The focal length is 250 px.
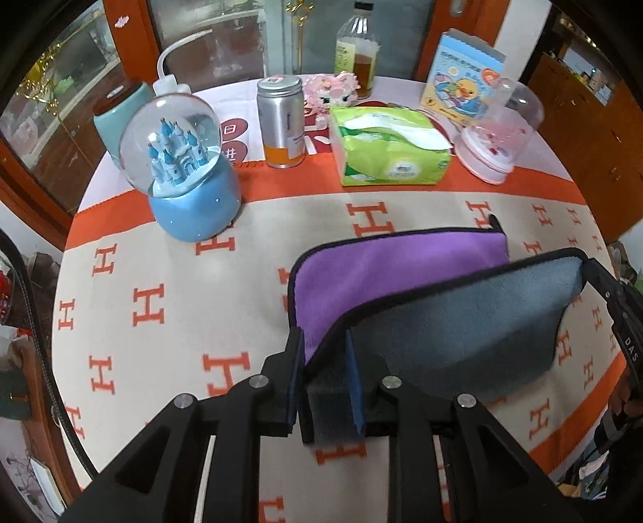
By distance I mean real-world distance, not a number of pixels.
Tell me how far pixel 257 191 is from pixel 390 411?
0.268 metres

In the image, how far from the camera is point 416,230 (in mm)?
258

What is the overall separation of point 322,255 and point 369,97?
0.360 meters

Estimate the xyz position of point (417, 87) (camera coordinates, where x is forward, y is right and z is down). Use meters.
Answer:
(0.427, 0.229, -0.436)

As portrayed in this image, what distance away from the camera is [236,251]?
0.247m

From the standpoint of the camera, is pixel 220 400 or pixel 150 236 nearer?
pixel 220 400

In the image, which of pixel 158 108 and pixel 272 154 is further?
pixel 272 154

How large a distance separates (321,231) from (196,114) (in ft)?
0.562

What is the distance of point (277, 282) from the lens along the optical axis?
0.237 meters

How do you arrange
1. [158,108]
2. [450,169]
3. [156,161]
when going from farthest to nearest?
[450,169]
[156,161]
[158,108]

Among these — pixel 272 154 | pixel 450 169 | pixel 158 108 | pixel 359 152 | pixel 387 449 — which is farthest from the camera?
pixel 450 169

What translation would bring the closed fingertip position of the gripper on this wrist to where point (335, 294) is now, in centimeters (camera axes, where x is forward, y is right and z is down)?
(9.7, 1.4, -1.5)

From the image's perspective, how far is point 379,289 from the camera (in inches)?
9.10

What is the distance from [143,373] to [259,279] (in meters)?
0.164

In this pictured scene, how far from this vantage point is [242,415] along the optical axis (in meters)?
0.061

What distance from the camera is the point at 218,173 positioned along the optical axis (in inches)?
8.06

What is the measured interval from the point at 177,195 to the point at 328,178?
178 millimetres

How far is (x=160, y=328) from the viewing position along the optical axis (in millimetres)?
212

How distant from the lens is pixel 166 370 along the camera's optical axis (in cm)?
19.7

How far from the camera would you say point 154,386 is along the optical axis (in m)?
0.189

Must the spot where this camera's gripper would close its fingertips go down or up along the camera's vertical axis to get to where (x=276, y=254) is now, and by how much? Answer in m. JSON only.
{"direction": "up", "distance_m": 0.054}

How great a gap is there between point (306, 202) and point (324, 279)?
0.096 metres

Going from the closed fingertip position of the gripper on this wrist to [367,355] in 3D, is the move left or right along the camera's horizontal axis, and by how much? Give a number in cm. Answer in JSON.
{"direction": "right", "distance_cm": 2.0}

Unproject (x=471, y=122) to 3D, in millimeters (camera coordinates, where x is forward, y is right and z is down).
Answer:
(285, 242, -239)

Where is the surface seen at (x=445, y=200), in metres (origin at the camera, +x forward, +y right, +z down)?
(0.287, 0.165, -0.094)

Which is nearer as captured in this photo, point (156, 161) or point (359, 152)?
point (156, 161)

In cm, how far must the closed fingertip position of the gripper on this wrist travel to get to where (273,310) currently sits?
10.5
